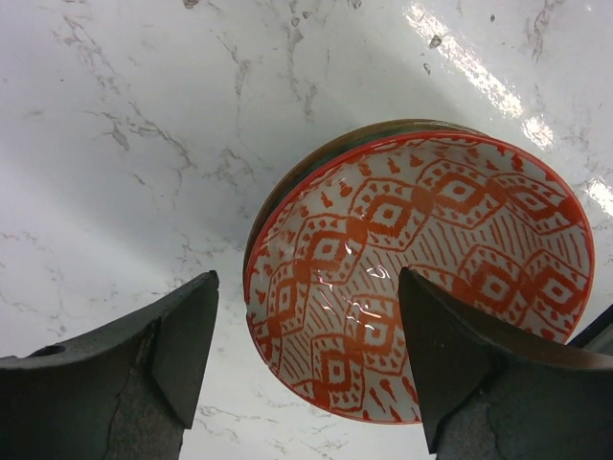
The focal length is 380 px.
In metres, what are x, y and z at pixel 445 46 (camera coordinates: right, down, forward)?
(0.062, -0.086, 0.173)

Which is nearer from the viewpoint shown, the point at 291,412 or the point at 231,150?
the point at 231,150

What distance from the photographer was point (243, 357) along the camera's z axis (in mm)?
226

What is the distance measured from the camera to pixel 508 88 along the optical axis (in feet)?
0.591

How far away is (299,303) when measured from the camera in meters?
0.161

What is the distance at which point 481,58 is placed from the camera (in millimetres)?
175

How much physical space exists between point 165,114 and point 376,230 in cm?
11.4

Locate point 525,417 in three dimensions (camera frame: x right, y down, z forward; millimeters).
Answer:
(36, 31, 62)

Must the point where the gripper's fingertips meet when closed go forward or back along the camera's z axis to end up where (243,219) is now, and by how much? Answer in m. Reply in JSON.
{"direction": "forward", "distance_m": 0.048}

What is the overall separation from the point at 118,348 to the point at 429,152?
0.364 ft

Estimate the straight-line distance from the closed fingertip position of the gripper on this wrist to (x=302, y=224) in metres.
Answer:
0.021

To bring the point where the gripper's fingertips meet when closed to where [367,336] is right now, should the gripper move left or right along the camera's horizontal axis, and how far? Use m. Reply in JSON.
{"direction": "right", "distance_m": 0.027}

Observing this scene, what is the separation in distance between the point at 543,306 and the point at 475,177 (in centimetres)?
5.5

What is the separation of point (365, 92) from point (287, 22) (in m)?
0.047

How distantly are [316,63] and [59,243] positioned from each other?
16.3cm

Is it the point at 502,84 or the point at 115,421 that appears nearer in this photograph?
the point at 115,421

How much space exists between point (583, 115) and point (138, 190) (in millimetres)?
227

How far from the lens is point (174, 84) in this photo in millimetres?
175

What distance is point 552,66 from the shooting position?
0.177 meters

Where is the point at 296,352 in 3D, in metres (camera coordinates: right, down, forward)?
(-0.006, 0.048, 0.150)

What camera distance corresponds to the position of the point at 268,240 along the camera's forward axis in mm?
118

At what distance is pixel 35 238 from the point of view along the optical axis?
0.197 m

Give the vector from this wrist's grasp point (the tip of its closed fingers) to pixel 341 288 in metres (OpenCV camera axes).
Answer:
(0.015, 0.008, 0.025)

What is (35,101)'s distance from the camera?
175 mm

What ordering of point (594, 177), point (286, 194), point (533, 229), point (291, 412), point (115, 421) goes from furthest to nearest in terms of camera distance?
point (291, 412) > point (594, 177) > point (533, 229) > point (286, 194) > point (115, 421)

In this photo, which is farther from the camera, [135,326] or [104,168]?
[104,168]

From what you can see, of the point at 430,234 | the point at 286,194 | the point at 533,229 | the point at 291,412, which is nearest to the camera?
the point at 286,194
